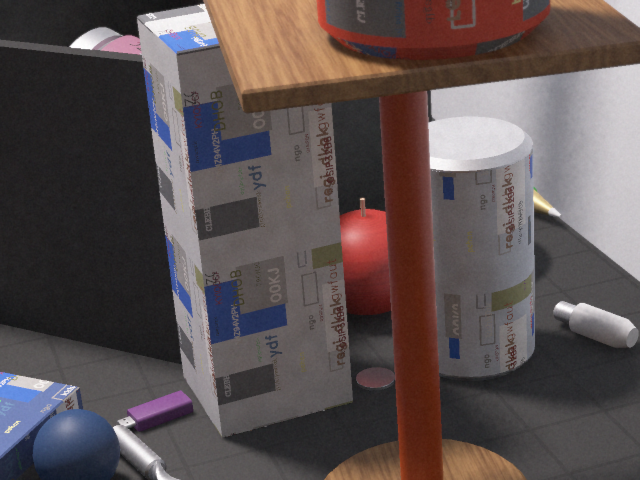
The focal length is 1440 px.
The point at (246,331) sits 684 millimeters from the camera.
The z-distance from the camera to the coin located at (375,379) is 739 millimeters.
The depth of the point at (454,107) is 1835 millimeters.
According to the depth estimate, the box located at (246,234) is 664 millimeters from the camera.
